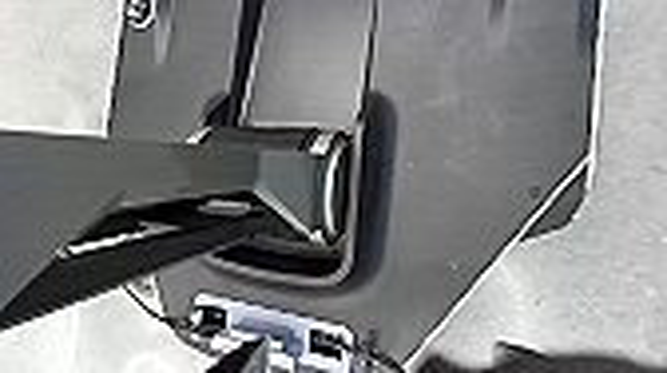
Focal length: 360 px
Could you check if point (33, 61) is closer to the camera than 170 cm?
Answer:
yes
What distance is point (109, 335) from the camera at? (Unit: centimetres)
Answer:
100.0 cm
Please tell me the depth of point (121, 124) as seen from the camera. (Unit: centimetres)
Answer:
55.2 cm
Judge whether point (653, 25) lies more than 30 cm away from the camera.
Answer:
yes
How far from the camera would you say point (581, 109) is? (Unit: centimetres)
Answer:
34.7 cm
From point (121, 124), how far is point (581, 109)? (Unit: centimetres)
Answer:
60.3 cm
